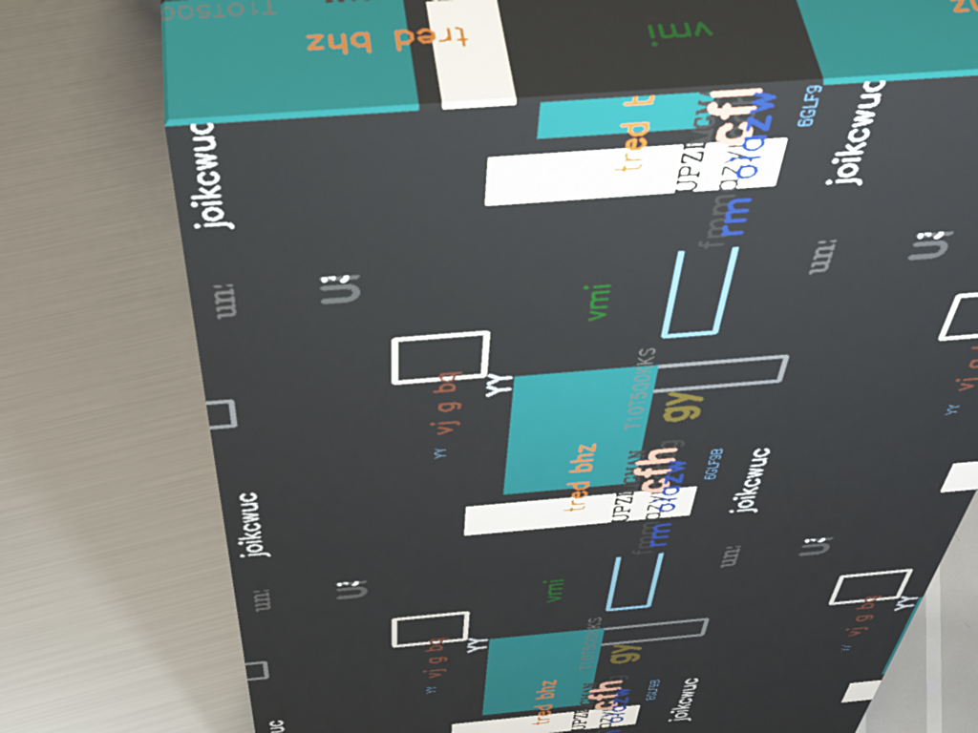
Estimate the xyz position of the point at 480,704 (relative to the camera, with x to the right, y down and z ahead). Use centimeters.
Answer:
(-0.2, 10.2, 52.9)

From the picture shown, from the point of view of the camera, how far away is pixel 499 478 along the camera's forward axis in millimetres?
427

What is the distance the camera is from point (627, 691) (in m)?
0.535

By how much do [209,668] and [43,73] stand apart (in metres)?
0.300

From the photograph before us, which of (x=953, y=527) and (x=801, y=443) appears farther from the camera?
(x=953, y=527)

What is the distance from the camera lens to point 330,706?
51.6cm

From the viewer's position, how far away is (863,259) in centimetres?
37.5

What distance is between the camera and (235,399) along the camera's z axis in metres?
0.386

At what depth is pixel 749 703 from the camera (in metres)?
0.554

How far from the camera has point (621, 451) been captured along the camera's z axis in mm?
424

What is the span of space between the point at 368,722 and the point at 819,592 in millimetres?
141

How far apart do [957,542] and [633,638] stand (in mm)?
187

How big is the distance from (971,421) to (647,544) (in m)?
0.090

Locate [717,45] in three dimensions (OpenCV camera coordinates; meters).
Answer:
(0.044, -0.061, 0.334)

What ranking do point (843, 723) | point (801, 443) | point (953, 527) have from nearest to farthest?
point (801, 443), point (953, 527), point (843, 723)

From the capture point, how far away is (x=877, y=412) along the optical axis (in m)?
0.425

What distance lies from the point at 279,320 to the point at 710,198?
93 millimetres

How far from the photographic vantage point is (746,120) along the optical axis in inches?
13.20

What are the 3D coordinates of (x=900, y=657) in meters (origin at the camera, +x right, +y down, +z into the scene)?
(0.144, 0.102, 0.612)

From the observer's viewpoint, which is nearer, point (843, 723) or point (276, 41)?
point (276, 41)

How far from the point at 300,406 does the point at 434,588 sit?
95 mm

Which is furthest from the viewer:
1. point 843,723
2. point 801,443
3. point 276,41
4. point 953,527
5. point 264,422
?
point 843,723

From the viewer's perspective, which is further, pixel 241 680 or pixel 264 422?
pixel 241 680
